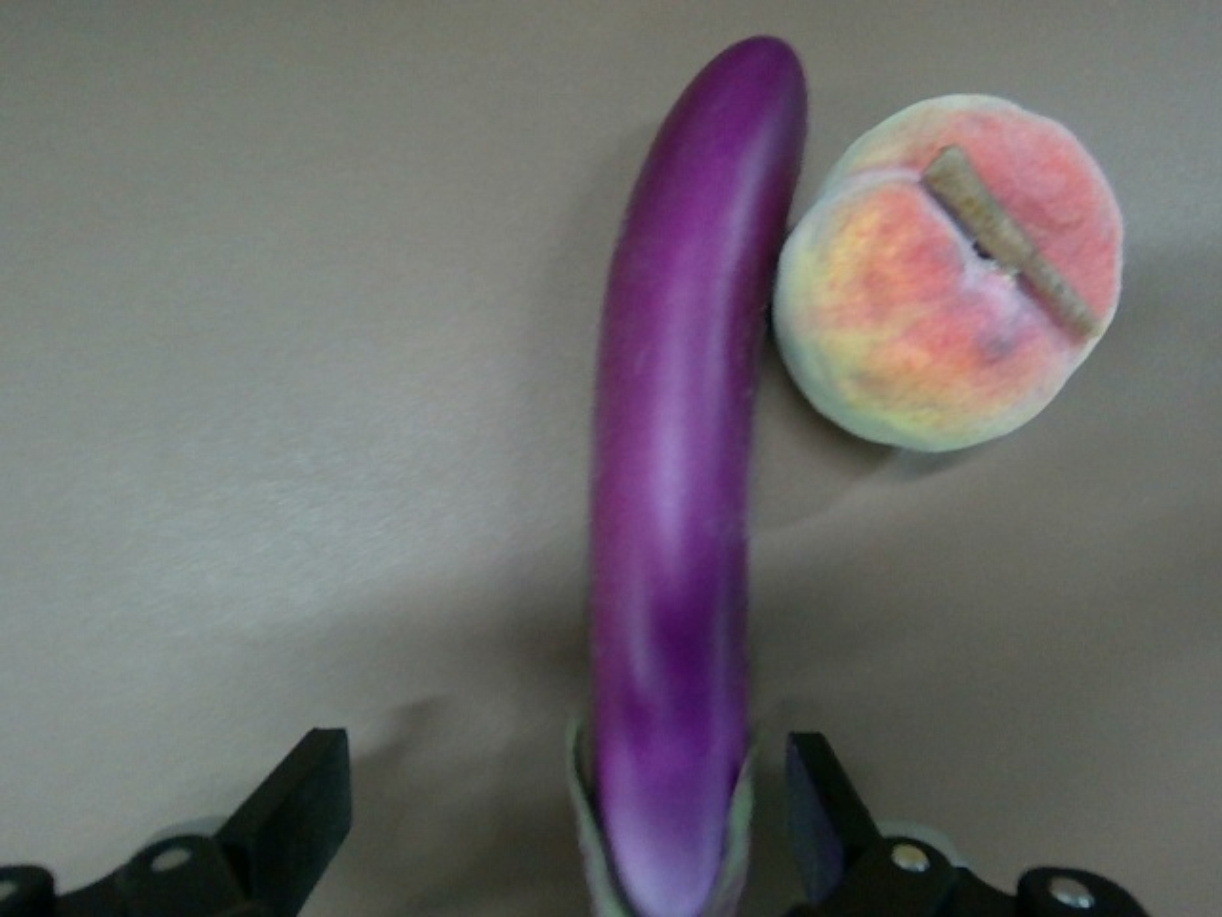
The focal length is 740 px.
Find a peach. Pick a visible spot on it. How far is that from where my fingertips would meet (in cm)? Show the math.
Where the fingertips would meet: at (570, 746), depth ≈ 16.4 cm
Peach: at (948, 276), depth ≈ 13.6 cm
Ahead = object depth - fingertip depth = 13.6 - 16.4 = -2.8 cm
Right of the fingertips ≈ 7.2 cm
Down from the fingertips ≈ -9.8 cm
Distance = √(ahead² + right² + down²) = √((-2.8)² + 7.2² + (-9.8)²) = 12.5 cm
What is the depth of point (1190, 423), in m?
0.222
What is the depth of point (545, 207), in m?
0.203
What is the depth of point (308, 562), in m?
0.179
